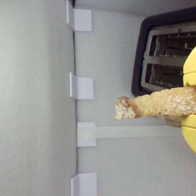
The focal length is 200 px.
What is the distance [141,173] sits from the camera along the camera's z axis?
0.659 metres

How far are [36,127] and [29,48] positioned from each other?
200 mm

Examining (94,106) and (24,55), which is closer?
(24,55)

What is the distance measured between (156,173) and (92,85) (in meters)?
0.346

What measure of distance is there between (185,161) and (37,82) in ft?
1.817

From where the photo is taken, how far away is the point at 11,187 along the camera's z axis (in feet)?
1.534

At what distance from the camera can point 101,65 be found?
68.9 cm

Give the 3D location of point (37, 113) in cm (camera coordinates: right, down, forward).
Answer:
(-15.1, 4.0, 49.2)

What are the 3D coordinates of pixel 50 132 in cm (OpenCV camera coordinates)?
(-12.4, 9.1, 51.4)

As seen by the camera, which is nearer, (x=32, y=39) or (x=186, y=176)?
(x=32, y=39)

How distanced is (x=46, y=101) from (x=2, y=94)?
108 mm

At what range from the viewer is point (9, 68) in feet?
1.584

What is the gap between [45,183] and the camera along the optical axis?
19.72 inches

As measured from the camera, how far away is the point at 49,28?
0.539 m

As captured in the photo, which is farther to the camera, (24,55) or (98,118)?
(98,118)

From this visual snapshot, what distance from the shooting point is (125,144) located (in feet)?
2.170

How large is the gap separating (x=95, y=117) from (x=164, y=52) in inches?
10.76

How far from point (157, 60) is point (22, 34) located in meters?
0.374

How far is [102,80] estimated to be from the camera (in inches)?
26.85

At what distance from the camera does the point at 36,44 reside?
1.677 feet

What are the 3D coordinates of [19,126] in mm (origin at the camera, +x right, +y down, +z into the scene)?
(-194, 71, 487)
